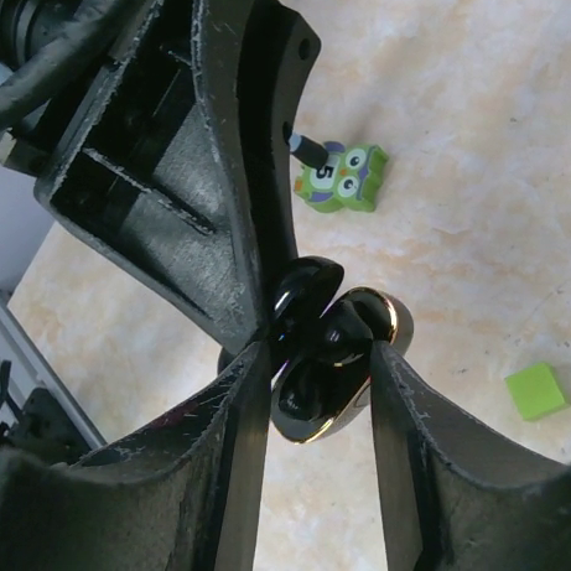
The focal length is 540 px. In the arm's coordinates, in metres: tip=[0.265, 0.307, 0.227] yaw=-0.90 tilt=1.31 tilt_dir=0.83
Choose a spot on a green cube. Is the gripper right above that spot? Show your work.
Green cube: pixel (536, 394)
Spot straight below the gripper: (337, 358)
Error right in the image ≈ 0.025 m
Error up in the image ≈ 0.014 m (measured parallel to the ground, though from here the point appears below the landing spot)
Image right, in the arm's axes = (cos(yaw), sin(yaw)) = (cos(-0.90), sin(-0.90)) = (0.622, -0.783)
Image up, in the arm's axes = (-sin(yaw), cos(yaw)) = (0.783, 0.622)
Move = error right · image right + error up · image up = 0.025 · (0.622, -0.783) + 0.014 · (0.783, 0.622) = (0.027, -0.011) m
Target = tip + move = (0.265, 0.307) + (0.027, -0.011) = (0.292, 0.296) m
Length of the move = √(0.027² + (-0.011)²) = 0.029 m
Lined up (within 0.02 m)? 0.029 ≥ 0.02, so no
